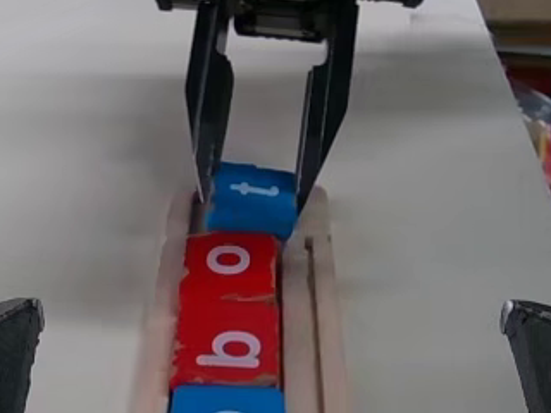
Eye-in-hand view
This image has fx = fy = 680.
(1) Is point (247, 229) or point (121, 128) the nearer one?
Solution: Pretty sure it's point (247, 229).
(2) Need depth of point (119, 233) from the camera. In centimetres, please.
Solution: Around 24.6 centimetres.
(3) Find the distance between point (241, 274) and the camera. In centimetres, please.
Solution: About 22.2 centimetres.
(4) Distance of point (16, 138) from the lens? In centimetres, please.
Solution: The depth is 28.9 centimetres.
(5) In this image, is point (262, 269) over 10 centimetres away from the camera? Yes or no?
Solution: yes
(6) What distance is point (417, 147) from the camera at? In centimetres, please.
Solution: That's 30.5 centimetres.
